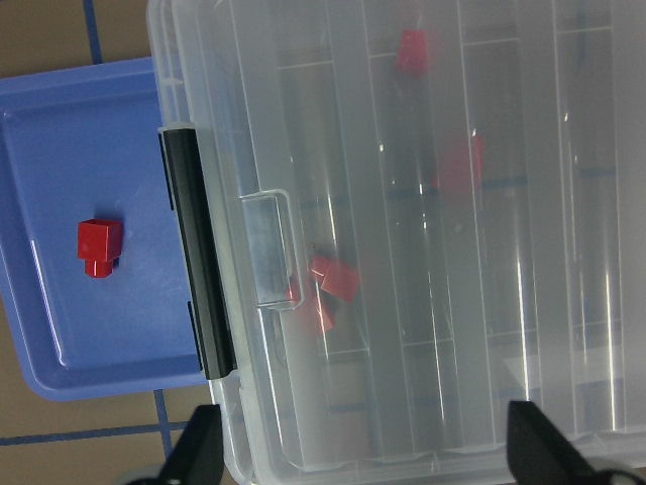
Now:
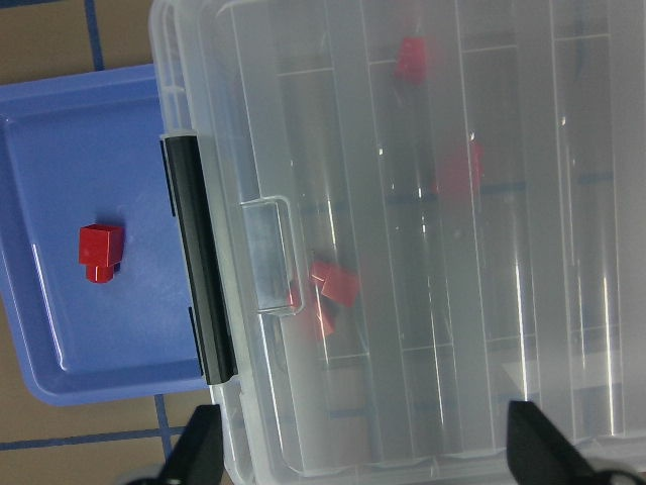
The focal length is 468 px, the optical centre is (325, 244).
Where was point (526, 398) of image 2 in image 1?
[526, 395]
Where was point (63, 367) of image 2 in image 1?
[62, 362]
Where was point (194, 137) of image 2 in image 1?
[192, 130]
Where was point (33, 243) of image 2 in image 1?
[32, 238]
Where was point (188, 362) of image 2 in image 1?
[187, 357]
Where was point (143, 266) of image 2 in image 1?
[142, 261]
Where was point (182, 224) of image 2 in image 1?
[180, 218]
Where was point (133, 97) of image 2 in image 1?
[132, 91]
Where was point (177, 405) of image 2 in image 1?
[176, 400]
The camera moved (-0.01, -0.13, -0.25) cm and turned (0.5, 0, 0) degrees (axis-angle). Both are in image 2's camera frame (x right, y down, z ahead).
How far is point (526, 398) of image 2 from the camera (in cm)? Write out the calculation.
In image 1: (526, 395)
Lens distortion: small
Without the rotation = (526, 395) rotated by (-0.5, 0, 0) degrees = (527, 400)
Parallax in y = 400 - 398 = 2 px, too small to triangulate
Depth: about 37.1 cm
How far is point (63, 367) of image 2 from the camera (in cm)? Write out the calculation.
In image 1: (62, 362)
Lens distortion: small
Without the rotation = (62, 362) rotated by (-0.5, 0, 0) degrees = (61, 366)
Parallax in x = 61 - 63 = -2 px, too small to triangulate
Depth: about 52.0 cm
